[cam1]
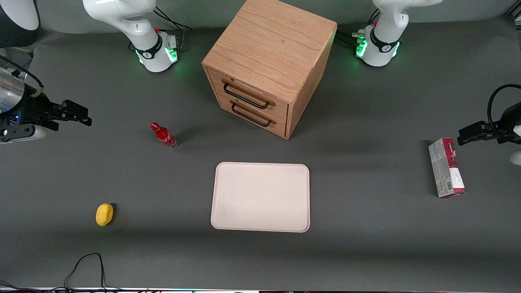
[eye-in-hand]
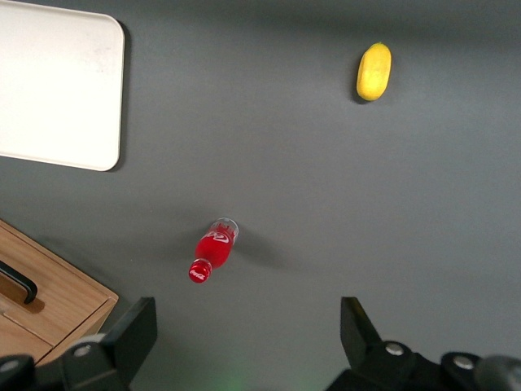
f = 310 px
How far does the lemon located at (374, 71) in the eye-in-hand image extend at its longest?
93 millimetres

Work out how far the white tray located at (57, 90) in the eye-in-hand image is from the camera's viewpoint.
568 millimetres

